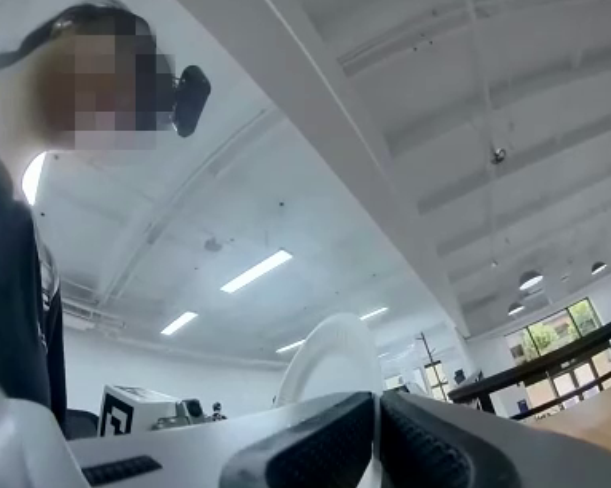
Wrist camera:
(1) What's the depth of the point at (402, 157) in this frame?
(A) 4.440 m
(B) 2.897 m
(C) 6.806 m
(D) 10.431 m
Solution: B
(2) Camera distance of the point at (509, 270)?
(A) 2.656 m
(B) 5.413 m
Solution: B
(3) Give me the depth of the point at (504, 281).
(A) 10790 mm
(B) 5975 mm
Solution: B
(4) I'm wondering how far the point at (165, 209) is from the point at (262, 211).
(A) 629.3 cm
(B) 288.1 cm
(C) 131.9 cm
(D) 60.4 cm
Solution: C
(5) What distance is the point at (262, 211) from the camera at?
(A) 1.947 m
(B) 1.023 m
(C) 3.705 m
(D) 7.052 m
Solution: C
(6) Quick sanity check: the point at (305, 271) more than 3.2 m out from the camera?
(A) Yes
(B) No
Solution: A
